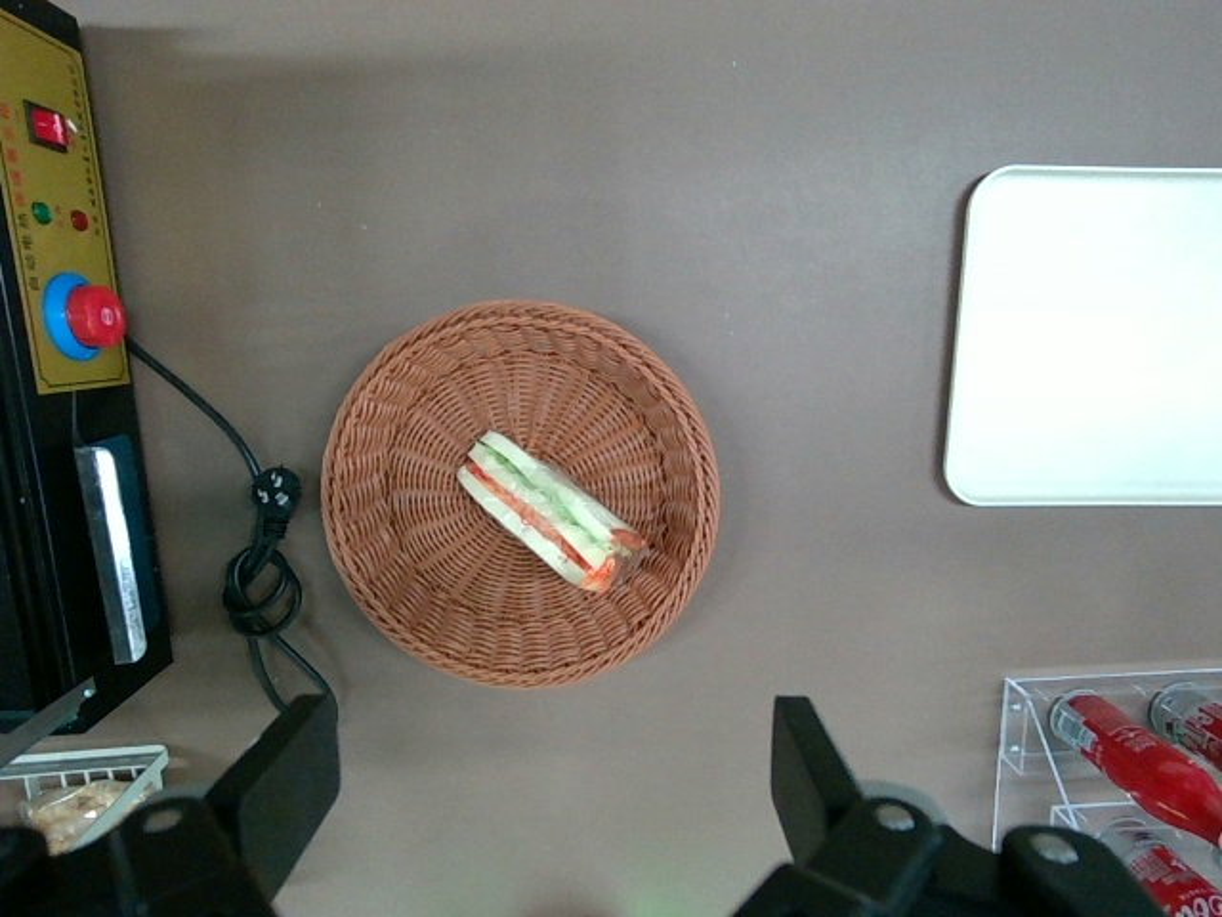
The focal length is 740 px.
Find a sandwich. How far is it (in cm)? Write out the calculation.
Location: (548, 512)
Opposite edges: (524, 542), (572, 482)
Size in the image = sqrt((572 - 524)**2 + (542 - 482)**2) = 77 px
True size ~ 5.2 cm
Distance = focal length * true size / size in the image = 740 * 5.2 / 77 = 50.0 cm
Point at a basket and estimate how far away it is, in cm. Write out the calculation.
Location: (411, 516)
Opposite edges: (321, 494), (718, 494)
Size in the image = 718 - 321 = 397 px
True size ~ 29.0 cm
Distance = focal length * true size / size in the image = 740 * 29.0 / 397 = 54.1 cm
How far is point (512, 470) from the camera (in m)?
0.532
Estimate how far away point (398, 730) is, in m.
0.637
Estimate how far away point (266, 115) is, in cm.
54.0
